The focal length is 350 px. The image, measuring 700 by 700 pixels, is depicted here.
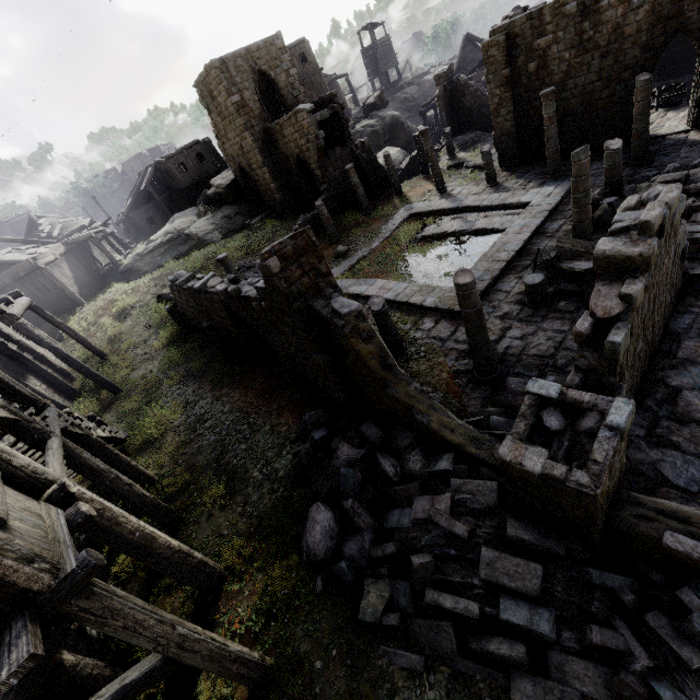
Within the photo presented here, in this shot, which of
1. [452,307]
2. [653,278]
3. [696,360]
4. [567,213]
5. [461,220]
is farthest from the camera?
[461,220]

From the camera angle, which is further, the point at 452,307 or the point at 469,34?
the point at 469,34

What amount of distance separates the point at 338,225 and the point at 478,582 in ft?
72.2

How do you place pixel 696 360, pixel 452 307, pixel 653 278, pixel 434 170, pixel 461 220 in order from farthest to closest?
pixel 434 170 → pixel 461 220 → pixel 452 307 → pixel 696 360 → pixel 653 278

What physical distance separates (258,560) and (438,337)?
851 cm

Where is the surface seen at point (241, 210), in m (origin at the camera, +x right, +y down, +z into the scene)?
(-9.69, -12.41, 31.16)

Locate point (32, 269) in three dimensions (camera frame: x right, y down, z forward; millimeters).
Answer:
(-22029, -5574, 24266)

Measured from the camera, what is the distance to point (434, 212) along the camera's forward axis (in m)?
20.6

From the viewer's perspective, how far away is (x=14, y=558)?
12.4ft

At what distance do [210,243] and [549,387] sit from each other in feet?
96.5

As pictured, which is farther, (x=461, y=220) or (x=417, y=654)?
(x=461, y=220)

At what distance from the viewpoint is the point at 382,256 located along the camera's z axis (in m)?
19.5

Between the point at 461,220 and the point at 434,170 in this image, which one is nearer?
the point at 461,220

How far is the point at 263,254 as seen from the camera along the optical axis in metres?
6.77

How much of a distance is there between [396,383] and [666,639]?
5512 millimetres

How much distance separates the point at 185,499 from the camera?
10.3 m

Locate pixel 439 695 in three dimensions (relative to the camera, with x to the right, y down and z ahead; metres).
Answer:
(1.36, 5.25, 5.33)

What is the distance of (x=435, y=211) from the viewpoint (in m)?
20.5

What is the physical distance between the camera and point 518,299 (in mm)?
12031

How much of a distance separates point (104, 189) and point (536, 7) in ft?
266

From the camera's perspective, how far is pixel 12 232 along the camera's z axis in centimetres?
5297

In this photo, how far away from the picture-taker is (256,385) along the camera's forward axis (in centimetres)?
1376

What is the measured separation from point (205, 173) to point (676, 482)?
43794 millimetres
